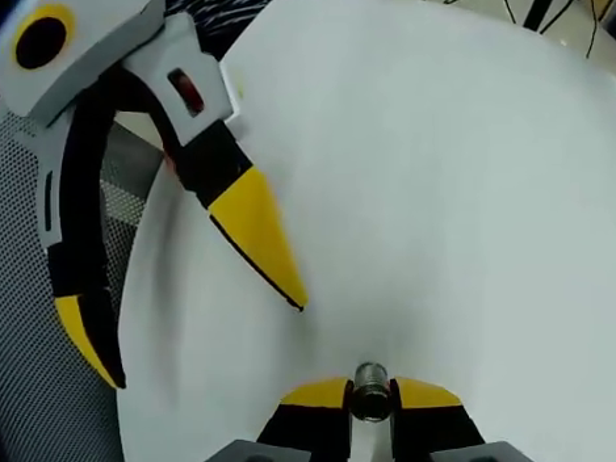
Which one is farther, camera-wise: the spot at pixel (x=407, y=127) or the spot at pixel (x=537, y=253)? The spot at pixel (x=407, y=127).
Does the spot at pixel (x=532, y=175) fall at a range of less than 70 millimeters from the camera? No.
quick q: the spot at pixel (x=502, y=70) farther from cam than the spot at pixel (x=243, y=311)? Yes.
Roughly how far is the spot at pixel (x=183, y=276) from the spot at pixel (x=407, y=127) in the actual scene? 179 millimeters.
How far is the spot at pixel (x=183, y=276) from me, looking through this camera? 168 millimeters.
